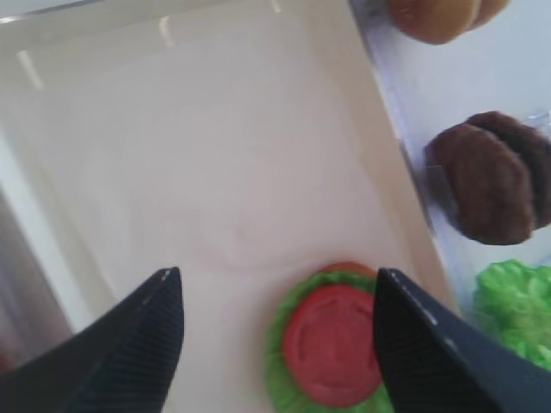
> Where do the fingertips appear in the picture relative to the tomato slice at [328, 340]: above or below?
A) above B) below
A
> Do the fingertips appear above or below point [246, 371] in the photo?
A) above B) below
A
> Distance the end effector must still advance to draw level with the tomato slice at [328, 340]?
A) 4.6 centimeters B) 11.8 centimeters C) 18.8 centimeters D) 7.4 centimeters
B
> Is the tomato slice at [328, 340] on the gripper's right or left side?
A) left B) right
B
